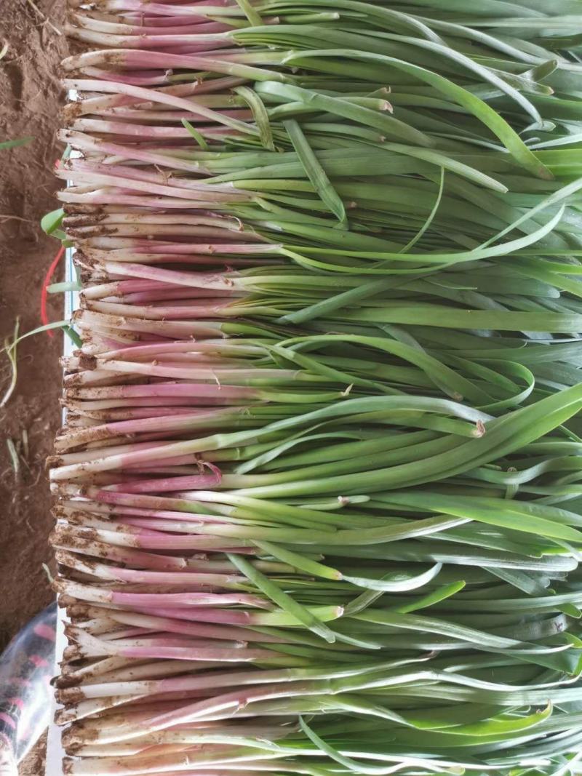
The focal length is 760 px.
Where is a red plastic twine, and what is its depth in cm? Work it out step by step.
Pixel: (46, 288)
Endpoints: (46, 333), (61, 246)
Size in the image = sqrt((61 - 46)^2 + (333 - 246)^2) = 88 px
Actual size ≈ 4.8 cm
Depth = focal length * actual size / size in the image = 760 * 4.8 / 88 = 41.5 cm
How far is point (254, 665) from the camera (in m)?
0.30
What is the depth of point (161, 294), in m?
0.31
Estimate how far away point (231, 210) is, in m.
0.30
